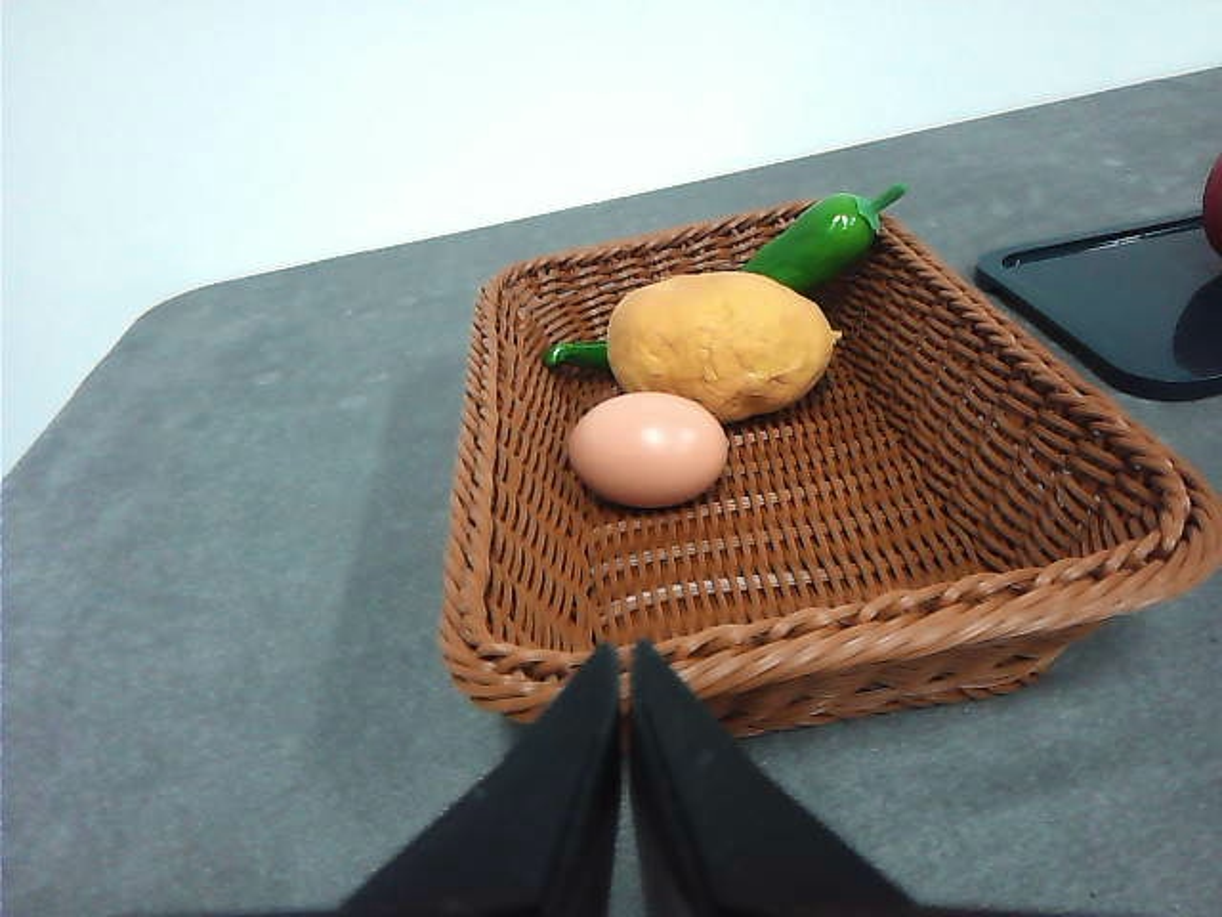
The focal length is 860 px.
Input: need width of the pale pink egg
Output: 5.8 centimetres
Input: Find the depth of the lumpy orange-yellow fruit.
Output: 33.9 centimetres
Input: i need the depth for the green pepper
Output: 38.6 centimetres
